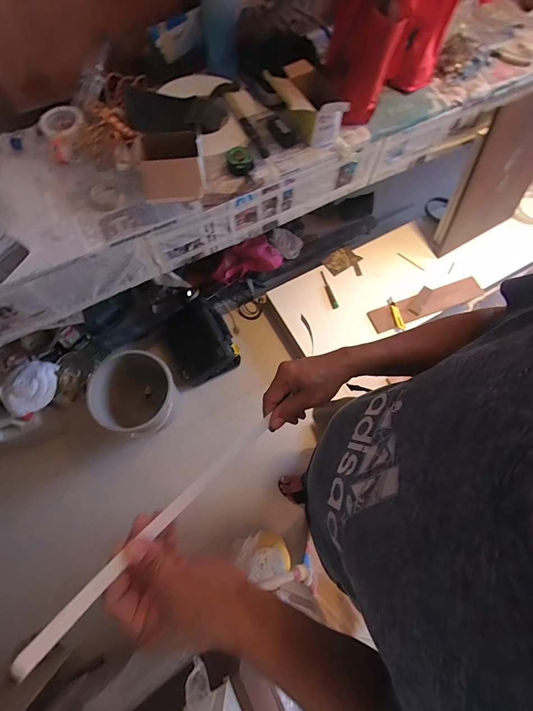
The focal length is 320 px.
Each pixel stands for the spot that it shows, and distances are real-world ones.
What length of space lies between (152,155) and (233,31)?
46.5 cm

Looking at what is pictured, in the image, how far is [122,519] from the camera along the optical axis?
64.04 inches

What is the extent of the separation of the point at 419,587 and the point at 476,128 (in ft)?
5.193

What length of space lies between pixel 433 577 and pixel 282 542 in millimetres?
1175

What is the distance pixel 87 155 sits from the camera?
908 millimetres

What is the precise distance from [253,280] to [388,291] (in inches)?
26.46

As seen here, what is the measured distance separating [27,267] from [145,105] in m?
0.597

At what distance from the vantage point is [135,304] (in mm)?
1612

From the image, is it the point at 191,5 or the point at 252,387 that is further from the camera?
the point at 252,387

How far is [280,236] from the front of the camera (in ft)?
5.651

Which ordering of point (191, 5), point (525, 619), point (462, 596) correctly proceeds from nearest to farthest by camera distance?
point (525, 619)
point (462, 596)
point (191, 5)

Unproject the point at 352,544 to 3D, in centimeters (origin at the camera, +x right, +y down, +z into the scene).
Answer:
(7.5, 16.5, 28.3)

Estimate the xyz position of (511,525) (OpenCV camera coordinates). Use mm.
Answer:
(135, 94, 179)

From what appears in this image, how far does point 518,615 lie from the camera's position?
16.2 centimetres

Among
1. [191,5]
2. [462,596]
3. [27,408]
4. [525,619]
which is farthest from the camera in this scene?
[27,408]

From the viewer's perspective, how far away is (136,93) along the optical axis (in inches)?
37.35

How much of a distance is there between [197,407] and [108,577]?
127.6cm

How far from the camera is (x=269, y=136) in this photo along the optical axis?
1043mm

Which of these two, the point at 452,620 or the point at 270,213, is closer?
the point at 452,620

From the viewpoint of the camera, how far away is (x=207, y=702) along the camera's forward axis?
52.4 cm

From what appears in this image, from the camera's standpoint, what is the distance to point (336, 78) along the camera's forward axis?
97.7cm

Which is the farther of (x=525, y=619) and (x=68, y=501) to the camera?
(x=68, y=501)

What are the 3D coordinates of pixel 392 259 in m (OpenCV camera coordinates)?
(0.634, -0.481, 1.631)
